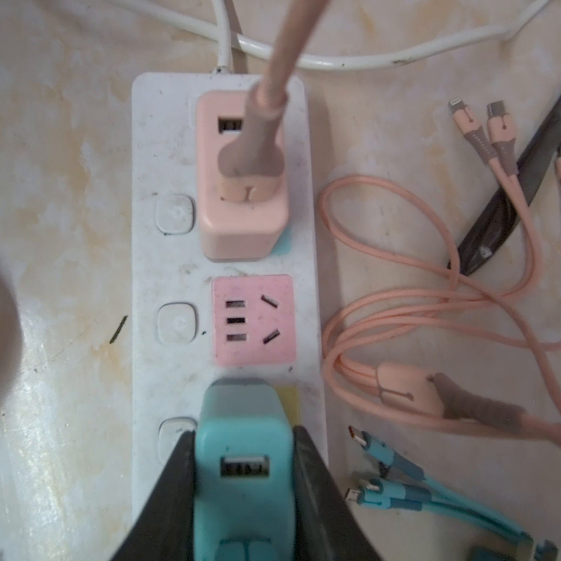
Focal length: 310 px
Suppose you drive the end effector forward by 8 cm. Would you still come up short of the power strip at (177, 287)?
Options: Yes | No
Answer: No
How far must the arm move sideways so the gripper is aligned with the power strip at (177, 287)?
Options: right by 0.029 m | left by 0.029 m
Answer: left by 0.029 m
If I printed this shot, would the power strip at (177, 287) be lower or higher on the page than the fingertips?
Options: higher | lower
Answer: higher
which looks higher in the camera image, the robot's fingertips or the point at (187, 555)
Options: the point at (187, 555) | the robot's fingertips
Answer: the robot's fingertips
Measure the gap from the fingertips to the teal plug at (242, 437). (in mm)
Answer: 18 mm
